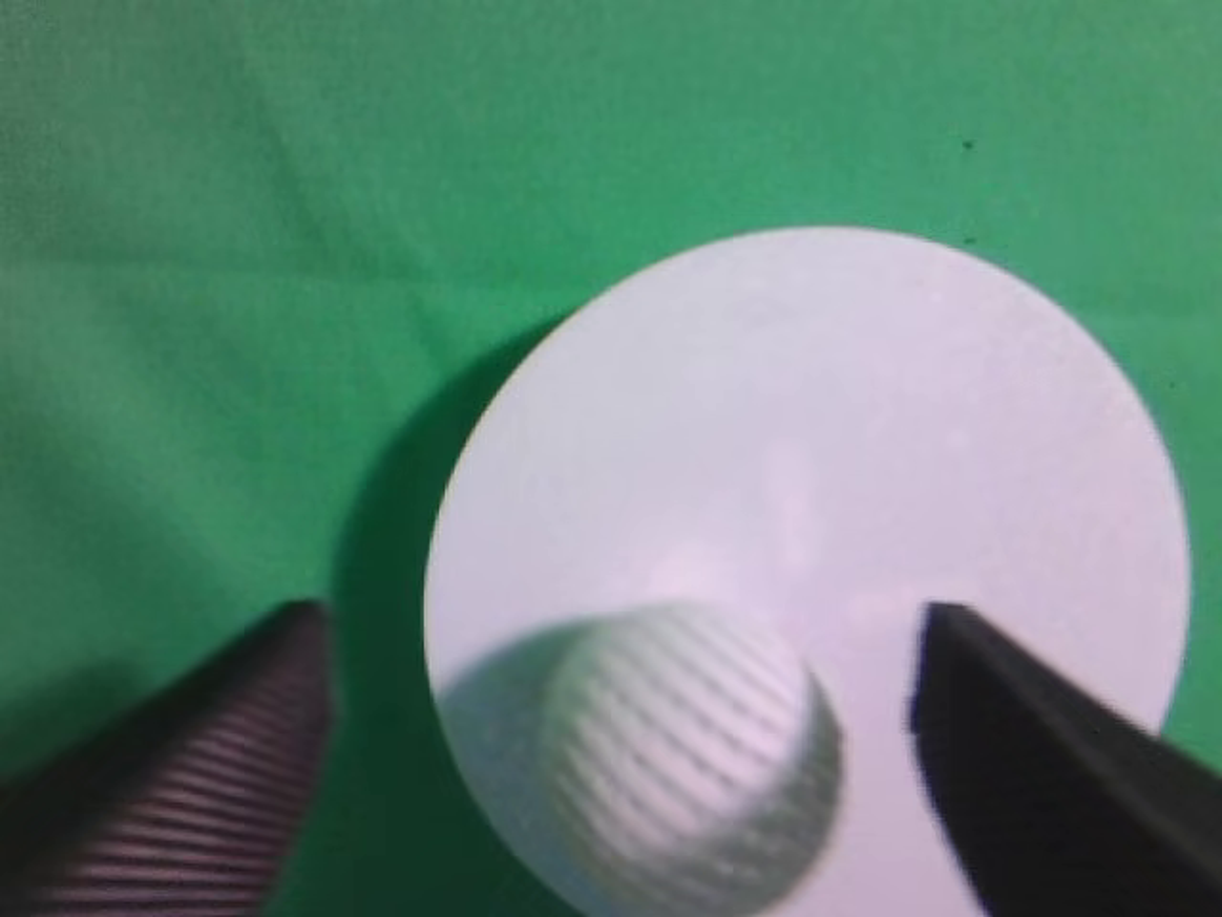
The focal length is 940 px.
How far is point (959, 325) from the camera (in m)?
0.149
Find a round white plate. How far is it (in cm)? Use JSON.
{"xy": [898, 440], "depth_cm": 15.1}
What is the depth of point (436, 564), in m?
0.153
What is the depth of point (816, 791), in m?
0.104
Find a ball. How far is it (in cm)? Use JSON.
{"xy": [692, 755], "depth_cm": 10.3}
